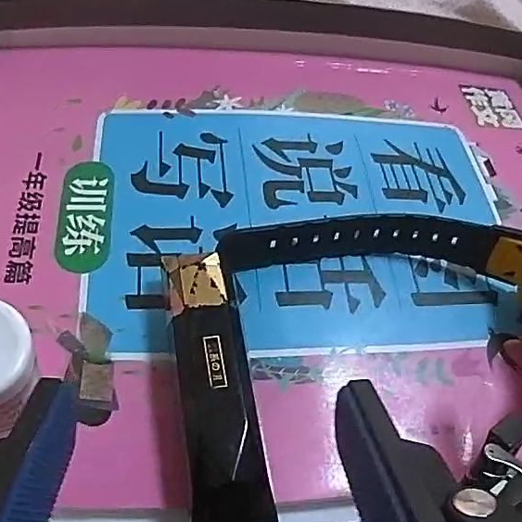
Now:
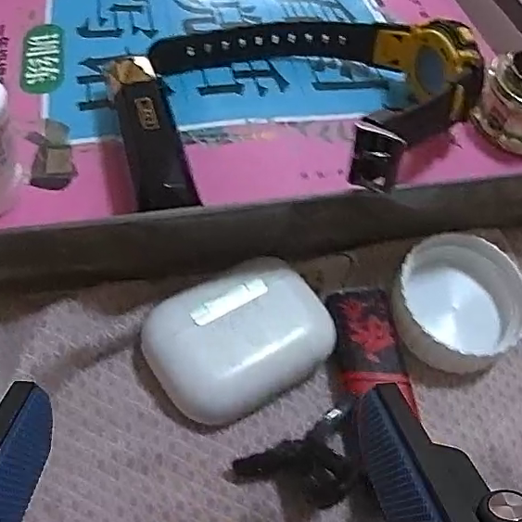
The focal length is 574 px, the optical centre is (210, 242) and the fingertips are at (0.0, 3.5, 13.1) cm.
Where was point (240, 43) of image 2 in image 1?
[334, 237]
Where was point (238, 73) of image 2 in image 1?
[327, 274]
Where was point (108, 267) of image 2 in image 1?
out of view
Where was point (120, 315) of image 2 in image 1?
out of view
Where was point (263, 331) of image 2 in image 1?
out of view
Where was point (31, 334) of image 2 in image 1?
out of view
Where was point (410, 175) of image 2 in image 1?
[518, 450]
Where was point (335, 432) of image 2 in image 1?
out of view
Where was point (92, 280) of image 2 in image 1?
out of view
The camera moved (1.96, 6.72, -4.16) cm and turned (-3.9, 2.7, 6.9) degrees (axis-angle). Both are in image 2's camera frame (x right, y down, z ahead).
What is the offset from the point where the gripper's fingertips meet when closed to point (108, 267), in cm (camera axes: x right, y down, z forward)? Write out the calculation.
In image 1: out of view, so can't triangulate
Depth ~ 18.4 cm
Right of the camera = (x - centre x) * depth / focal length = (108 - 210) * 18.4 / 574 = -3.3 cm
Down from the camera = (y - centre y) * depth / focal length = (267 - 242) * 18.4 / 574 = 0.8 cm
From the fingertips = (right, down, depth) - fingertips = (-3.3, 0.8, 18.4) - (0.0, 3.5, 13.1) = (-3.3, -2.7, 5.3) cm
Would the fingertips close on that exact spot? no
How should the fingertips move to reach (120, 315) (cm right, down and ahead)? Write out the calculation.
In image 1: out of view, so can't triangulate
Depth ~ 18.6 cm
Right of the camera = (x - centre x) * depth / focal length = (120 - 210) * 18.6 / 574 = -2.9 cm
Down from the camera = (y - centre y) * depth / focal length = (315 - 242) * 18.6 / 574 = 2.4 cm
From the fingertips = (right, down, depth) - fingertips = (-2.9, 2.4, 18.6) - (0.0, 3.5, 13.1) = (-2.9, -1.1, 5.5) cm
Would the fingertips close on that exact spot? no
